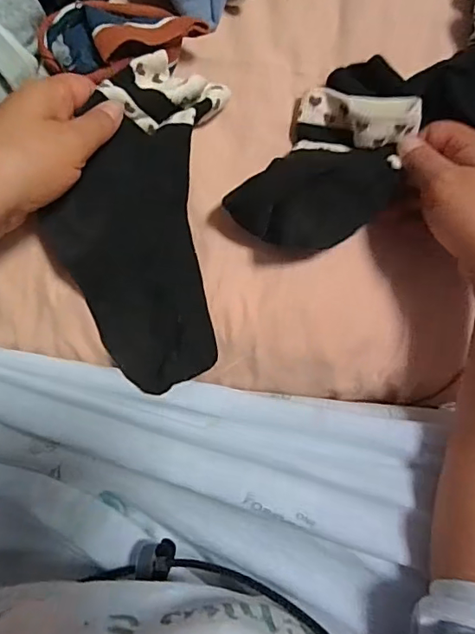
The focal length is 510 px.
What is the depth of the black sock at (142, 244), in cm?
32.9
